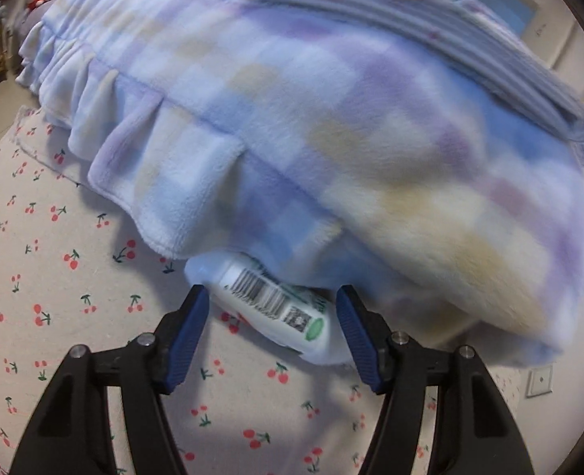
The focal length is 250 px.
Kindly provide the distance between the white plastic bottle at (278, 309) and the checked blanket at (322, 116).
1: 0.09 metres
2: 0.17 metres
3: 0.31 metres
Answer:
1
the white plastic bottle at (278, 309) further than 0.071 metres from cam
1: No
2: Yes
Answer:
2
How far is the checked blanket at (322, 116) from where the picture was taken?
1: 0.08 metres
2: 0.04 metres
Answer:
1
From where the camera sits, does the surface at (323, 139) lie nearer than the surface at (262, 408)?
1: No
2: Yes
Answer:
2
Do you think the surface at (246, 40) or the surface at (263, 269) is closer to the camera?
1: the surface at (246, 40)
2: the surface at (263, 269)
Answer:
1
distance camera the surface at (93, 184)
1: 0.05 metres
2: 0.17 metres
3: 0.09 metres
Answer:
3
